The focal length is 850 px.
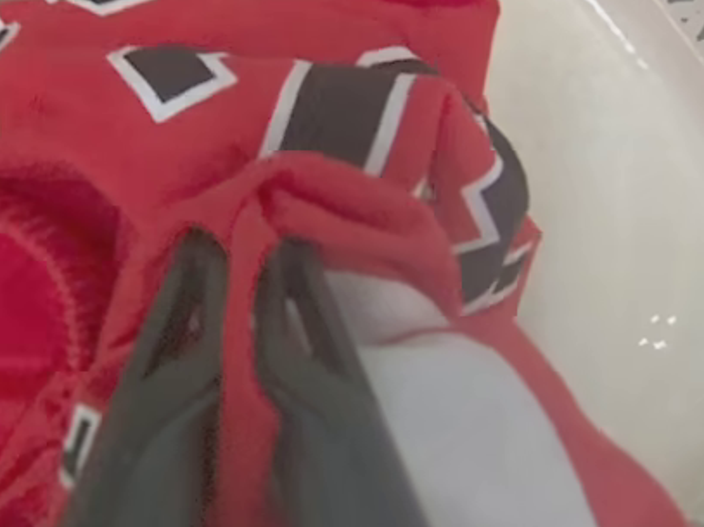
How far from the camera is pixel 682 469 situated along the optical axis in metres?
0.257

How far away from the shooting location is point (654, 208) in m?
0.261

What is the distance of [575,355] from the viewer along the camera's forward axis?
0.855ft

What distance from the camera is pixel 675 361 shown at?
26.4 centimetres

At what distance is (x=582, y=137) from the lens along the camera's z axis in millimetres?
257

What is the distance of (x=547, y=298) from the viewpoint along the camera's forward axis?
0.852 feet

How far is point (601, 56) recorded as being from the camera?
25.6cm

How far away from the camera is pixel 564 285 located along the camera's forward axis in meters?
0.260
